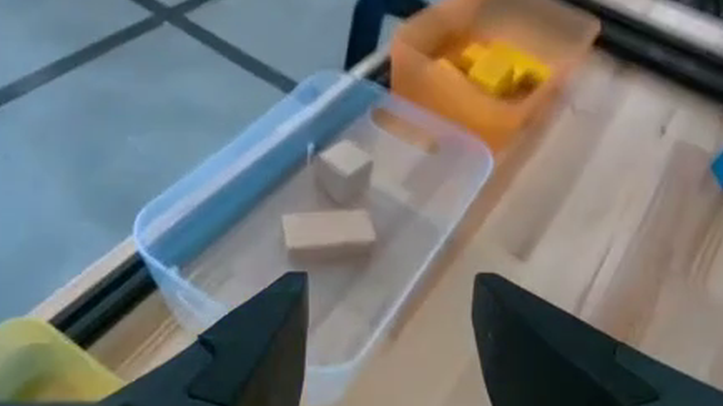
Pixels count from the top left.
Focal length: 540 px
the yellow bin at pixel (24, 365) horizontal side vs hand ... Left.
tool tip to the yellow bin at pixel (24, 365) along axis ... 128mm.
in-hand camera vertical offset from the tool axis to the yellow bin at pixel (24, 365) ... Down by 111mm.
